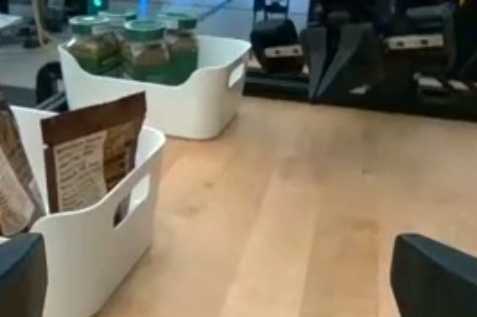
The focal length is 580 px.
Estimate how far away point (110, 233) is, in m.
0.34
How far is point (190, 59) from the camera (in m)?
0.65
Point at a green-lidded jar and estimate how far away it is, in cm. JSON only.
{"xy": [180, 20], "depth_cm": 64.7}
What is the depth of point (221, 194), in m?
0.51
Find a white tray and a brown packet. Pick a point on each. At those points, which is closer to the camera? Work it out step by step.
White tray: pixel (190, 113), depth ≈ 62.3 cm
Brown packet: pixel (92, 135), depth ≈ 33.3 cm
Depths: 33.3 < 62.3
Answer: brown packet
